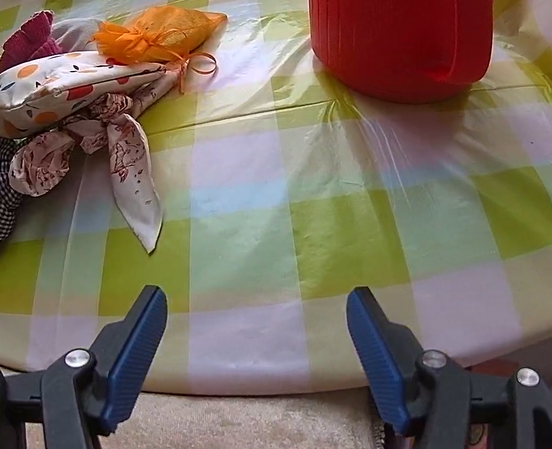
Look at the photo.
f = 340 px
Prompt: The spot at 517,261 further away than the spot at 59,377?
Response: yes

Prompt: Identify the one closer to the camera: the spot at 118,39 or the spot at 420,30.
Response: the spot at 420,30

Prompt: Measured from the camera, is the spot at 354,363 farther than the spot at 5,2?
Response: no

Prompt: How far is the spot at 517,261 from the spot at 5,2?
Response: about 0.751 m

Prompt: How far away does the spot at 385,296 sit from the point where this was shot?
Response: about 0.159 m

Prompt: Estimate the real-world distance between the spot at 59,377 and the spot at 385,296.
Response: about 0.142 m

